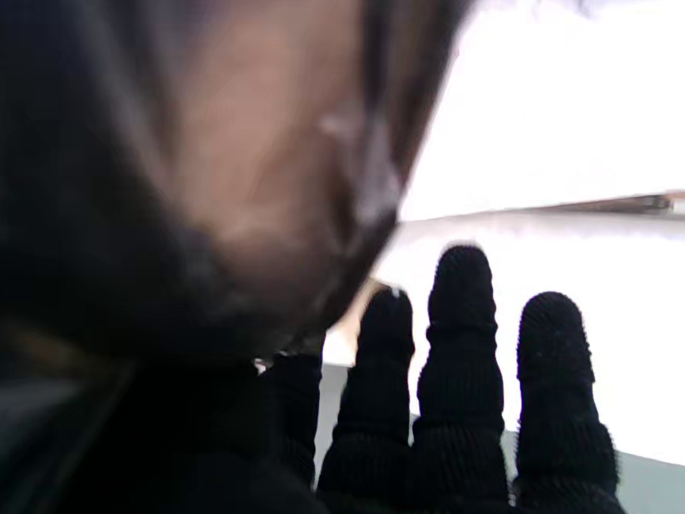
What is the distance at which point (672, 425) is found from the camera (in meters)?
0.38

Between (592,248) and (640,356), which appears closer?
(640,356)

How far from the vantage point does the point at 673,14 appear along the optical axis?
0.652 ft

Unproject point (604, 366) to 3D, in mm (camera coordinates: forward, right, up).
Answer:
(419, 262, -109)

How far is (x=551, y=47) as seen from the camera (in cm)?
22.5

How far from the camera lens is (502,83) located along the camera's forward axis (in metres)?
0.25

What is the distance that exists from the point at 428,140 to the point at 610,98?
108mm

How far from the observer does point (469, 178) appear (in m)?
0.32

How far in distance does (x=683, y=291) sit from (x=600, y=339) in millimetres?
90

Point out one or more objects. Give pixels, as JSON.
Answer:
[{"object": "bag", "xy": [93, 171]}]

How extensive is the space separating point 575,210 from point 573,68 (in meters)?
0.31

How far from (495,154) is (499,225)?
241 millimetres

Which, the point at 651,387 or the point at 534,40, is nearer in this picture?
the point at 534,40

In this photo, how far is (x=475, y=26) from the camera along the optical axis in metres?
0.22

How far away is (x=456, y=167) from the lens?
12.47 inches

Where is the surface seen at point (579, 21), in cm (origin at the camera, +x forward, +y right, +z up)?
(21.1, 11.6, 11.4)

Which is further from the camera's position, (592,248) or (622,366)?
(592,248)

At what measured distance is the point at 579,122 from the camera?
0.855 feet
